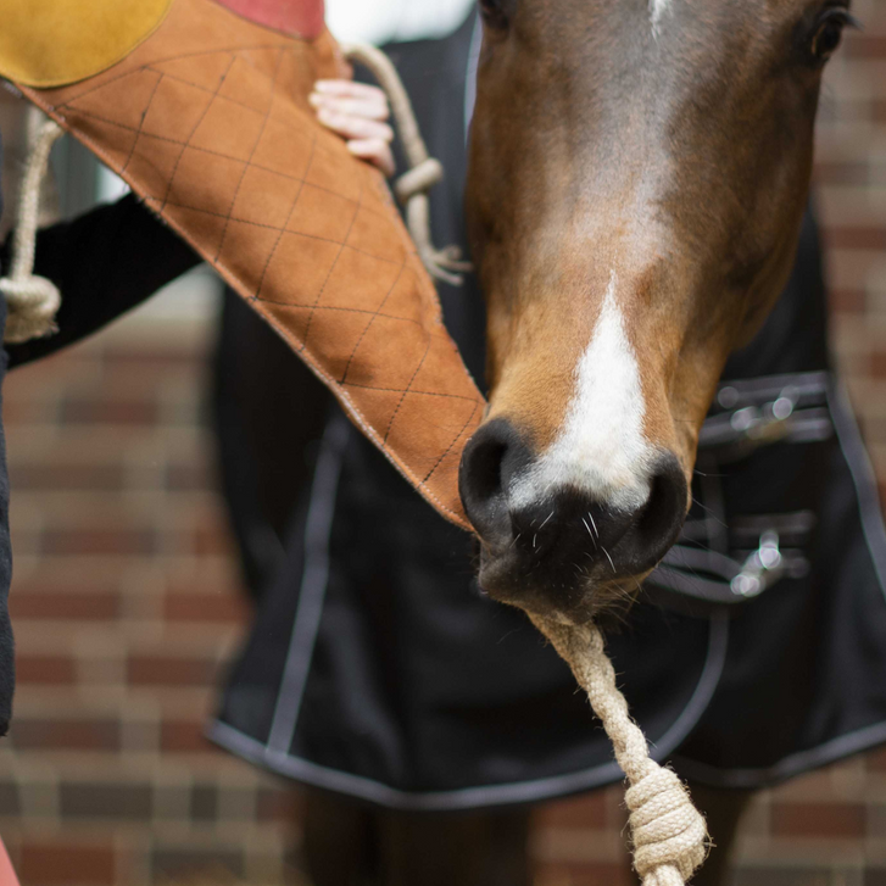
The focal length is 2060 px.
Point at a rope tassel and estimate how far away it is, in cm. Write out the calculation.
Position in the image: (22, 279)
Edge pixels: (24, 339), (38, 112)
Span in the image = √((38 − 24)² + (339 − 112)²) = 227 px
Physical span ≈ 16.3 cm
Depth = focal length × physical span ÷ span in the image = 2060 × 16.3 ÷ 227 = 147.9 cm
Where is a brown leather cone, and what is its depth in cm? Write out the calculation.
Position in the image: (288, 221)
Edge pixels: (148, 38), (469, 527)
Span in the image = √((469 − 148)² + (527 − 38)²) = 585 px
Physical span ≈ 40.9 cm
Depth = focal length × physical span ÷ span in the image = 2060 × 40.9 ÷ 585 = 144.0 cm
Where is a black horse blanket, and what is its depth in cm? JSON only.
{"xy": [473, 666], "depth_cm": 169.2}
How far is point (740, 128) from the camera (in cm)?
138.9
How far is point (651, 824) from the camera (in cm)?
124.5
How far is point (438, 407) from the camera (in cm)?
138.9
